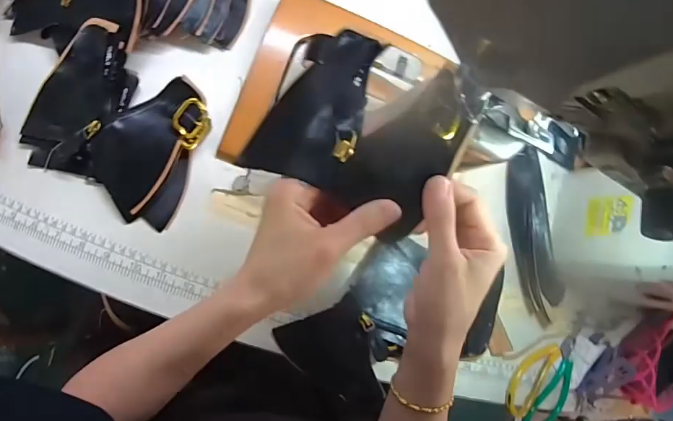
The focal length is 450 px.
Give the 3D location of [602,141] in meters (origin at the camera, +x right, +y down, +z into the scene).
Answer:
(0.128, -0.031, 0.183)

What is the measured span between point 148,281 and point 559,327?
0.479 meters

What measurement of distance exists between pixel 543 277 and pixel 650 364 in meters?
0.222

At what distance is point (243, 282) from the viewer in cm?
28.2

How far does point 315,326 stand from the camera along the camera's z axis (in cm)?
39.7

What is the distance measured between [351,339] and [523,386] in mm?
241

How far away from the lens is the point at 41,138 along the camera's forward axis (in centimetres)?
33.8

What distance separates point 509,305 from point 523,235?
0.082 meters

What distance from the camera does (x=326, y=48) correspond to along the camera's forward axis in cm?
29.7

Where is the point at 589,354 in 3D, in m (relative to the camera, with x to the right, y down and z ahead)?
(0.342, 0.192, 0.501)

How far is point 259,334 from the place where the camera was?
1.264 feet

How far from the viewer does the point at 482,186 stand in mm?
483

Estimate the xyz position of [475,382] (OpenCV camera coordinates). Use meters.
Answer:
(0.158, 0.190, 0.452)

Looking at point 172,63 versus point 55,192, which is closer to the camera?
point 55,192

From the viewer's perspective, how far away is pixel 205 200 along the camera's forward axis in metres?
0.388

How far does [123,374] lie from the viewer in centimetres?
27.8

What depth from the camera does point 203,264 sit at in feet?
1.249

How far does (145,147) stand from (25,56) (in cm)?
18.0

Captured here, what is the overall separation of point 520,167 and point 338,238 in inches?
12.08
